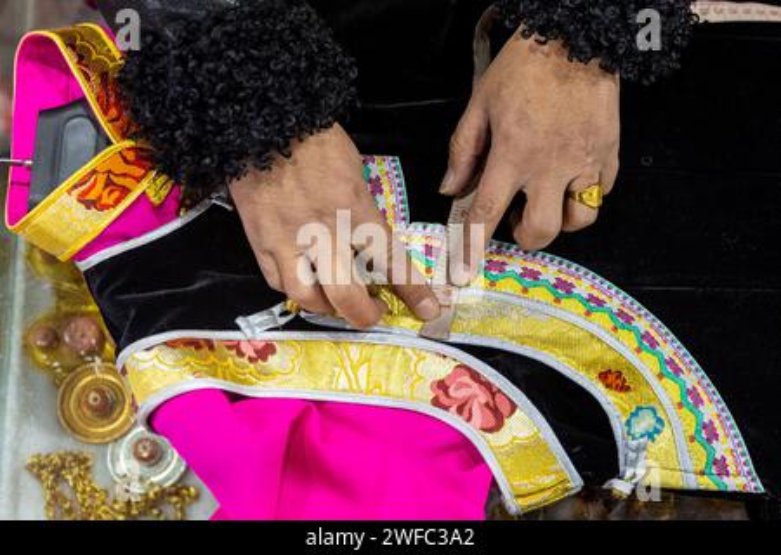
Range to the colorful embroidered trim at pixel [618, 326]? The depth is 0.871m.
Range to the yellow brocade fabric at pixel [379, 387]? The depth is 0.854m.
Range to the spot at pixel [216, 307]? The depth is 0.842m.
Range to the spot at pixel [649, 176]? The depth is 0.895m.
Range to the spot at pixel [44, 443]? The depth is 1.036m.
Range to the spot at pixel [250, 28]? The depth is 0.740m.
